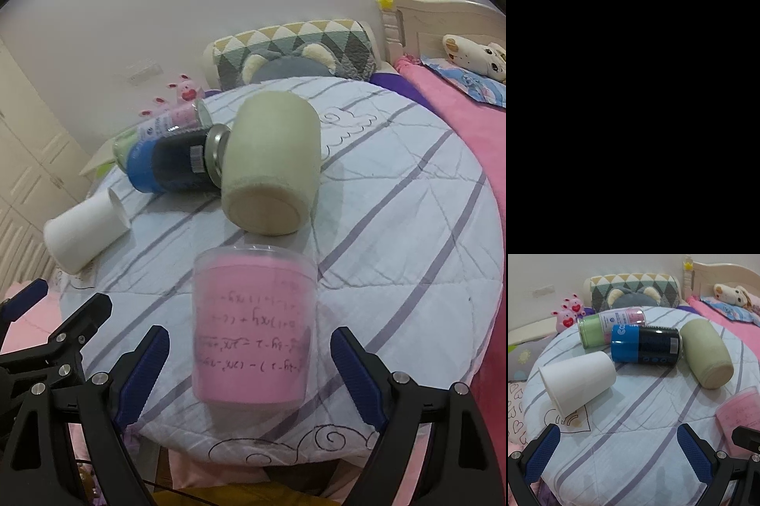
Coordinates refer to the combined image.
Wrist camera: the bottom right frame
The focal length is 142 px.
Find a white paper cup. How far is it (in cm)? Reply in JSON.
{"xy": [577, 382], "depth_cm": 14.9}
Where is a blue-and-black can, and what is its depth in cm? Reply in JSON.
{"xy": [643, 345], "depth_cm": 20.1}
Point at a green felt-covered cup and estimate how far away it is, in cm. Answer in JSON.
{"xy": [705, 352], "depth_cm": 16.7}
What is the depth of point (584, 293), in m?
0.903
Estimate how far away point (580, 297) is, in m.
1.038
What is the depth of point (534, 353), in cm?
85.1
